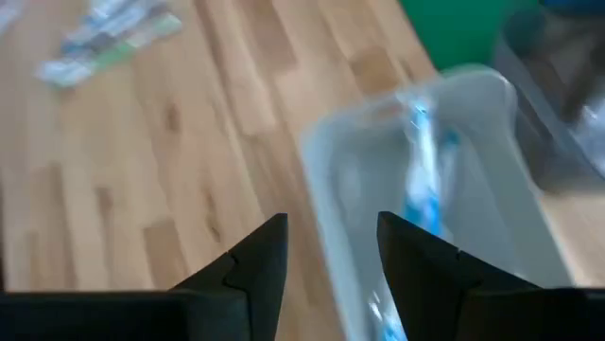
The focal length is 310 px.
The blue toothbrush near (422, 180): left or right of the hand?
right
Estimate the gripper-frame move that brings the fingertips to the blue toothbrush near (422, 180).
right by 7.6 cm; down by 3.3 cm; forward by 12.0 cm
